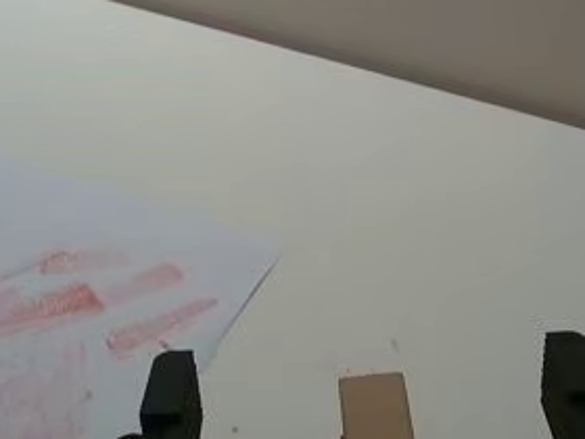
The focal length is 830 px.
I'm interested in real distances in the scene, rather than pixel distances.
how far apart the spot at pixel x=1, y=187 and the spot at pixel x=492, y=101
~24.1 centimeters

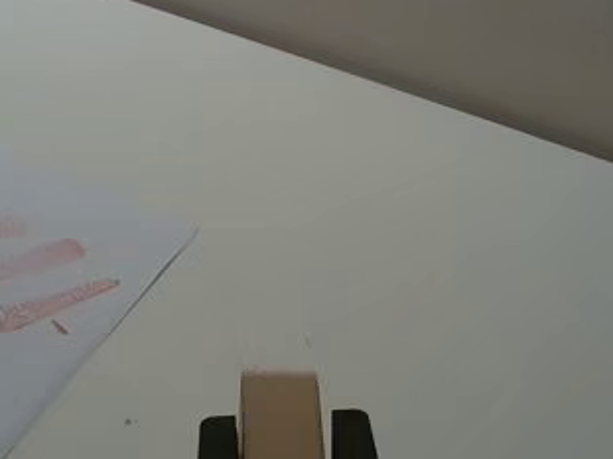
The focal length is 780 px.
how far apart the spot at pixel x=353, y=2 and the spot at pixel x=361, y=446
~26.4 centimeters

